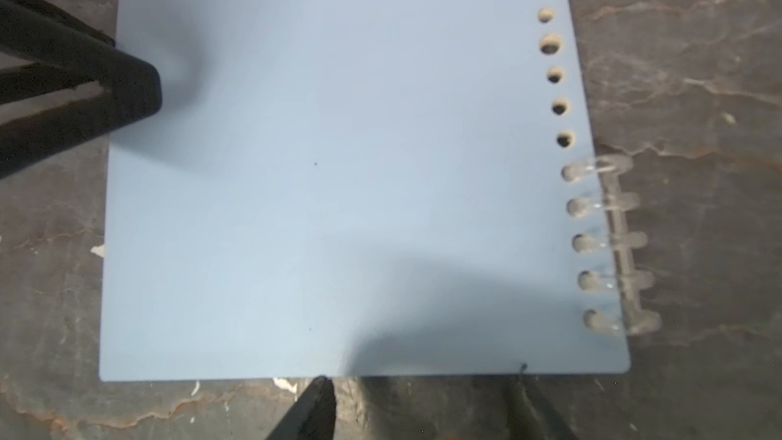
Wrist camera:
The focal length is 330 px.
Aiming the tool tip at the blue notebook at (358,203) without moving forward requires 2 centimeters left and 4 centimeters up.
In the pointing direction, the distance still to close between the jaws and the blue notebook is 4 centimeters.
